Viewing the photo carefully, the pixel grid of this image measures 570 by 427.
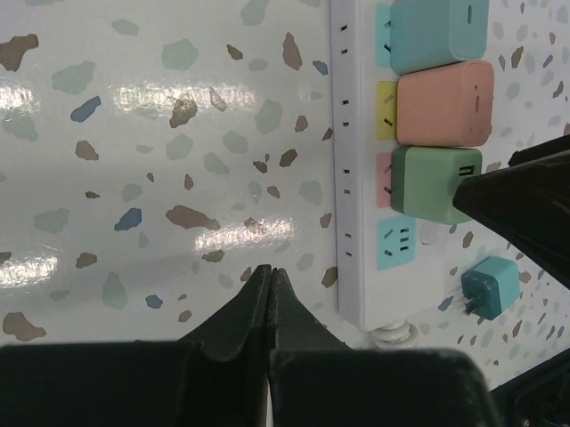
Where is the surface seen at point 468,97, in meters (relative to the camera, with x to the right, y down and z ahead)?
(0.089, -0.060, 0.172)

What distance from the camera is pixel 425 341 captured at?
0.31m

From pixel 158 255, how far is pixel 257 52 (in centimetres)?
12.9

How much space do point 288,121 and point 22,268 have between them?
0.16 metres

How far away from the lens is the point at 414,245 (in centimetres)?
23.8

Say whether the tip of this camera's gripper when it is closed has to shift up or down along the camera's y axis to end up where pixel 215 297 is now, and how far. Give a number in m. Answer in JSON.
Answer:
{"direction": "down", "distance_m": 0.025}

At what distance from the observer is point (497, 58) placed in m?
0.29

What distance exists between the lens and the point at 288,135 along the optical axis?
216 mm

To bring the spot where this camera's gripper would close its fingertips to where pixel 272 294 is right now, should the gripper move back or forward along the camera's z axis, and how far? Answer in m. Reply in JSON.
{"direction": "back", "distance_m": 0.039}

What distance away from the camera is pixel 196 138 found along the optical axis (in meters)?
0.19

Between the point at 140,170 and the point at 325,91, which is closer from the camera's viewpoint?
the point at 140,170

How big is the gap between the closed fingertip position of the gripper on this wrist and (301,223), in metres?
0.09

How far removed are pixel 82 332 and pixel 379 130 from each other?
0.658ft

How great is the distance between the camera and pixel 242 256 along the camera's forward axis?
216 millimetres

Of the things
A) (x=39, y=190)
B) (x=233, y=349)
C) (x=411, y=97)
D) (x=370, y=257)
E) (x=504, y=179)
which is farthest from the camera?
(x=370, y=257)

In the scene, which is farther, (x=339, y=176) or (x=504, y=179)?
(x=339, y=176)

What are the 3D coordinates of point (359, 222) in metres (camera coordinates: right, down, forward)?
(0.043, 0.004, 0.216)

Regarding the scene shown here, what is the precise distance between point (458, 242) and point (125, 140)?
0.894 feet

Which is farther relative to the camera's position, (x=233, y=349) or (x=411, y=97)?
(x=411, y=97)

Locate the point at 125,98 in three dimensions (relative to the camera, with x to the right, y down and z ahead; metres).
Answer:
(-0.083, -0.059, 0.173)

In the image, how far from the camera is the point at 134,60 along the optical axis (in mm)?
172

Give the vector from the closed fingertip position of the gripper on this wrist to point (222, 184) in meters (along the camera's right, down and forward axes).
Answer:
(-0.032, -0.043, 0.054)

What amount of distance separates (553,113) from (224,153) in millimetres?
330

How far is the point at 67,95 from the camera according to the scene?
6.39 inches

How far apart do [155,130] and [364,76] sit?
120 mm

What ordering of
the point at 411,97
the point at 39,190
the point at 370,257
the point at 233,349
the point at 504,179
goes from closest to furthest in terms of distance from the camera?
the point at 233,349 < the point at 504,179 < the point at 39,190 < the point at 411,97 < the point at 370,257

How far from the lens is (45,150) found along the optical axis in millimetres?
162
